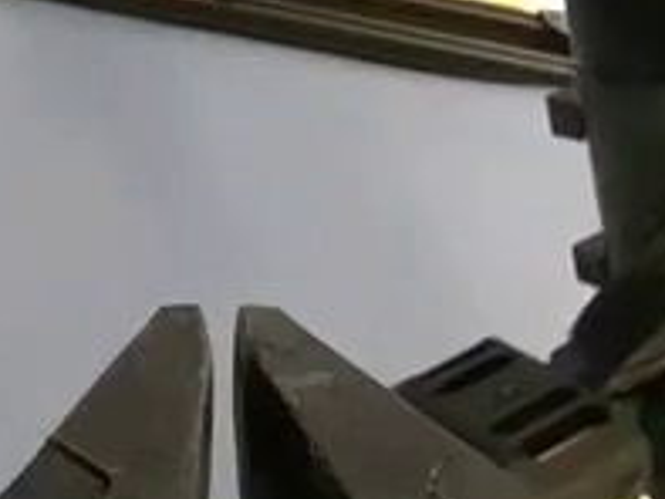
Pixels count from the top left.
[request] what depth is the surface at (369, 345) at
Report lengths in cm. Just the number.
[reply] 50.9
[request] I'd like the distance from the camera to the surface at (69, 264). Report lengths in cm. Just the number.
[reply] 48.1
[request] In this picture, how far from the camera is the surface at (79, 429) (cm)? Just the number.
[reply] 7.8
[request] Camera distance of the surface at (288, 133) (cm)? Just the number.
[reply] 60.7
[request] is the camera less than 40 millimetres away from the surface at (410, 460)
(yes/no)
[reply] no
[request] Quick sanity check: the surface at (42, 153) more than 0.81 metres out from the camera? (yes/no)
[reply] no
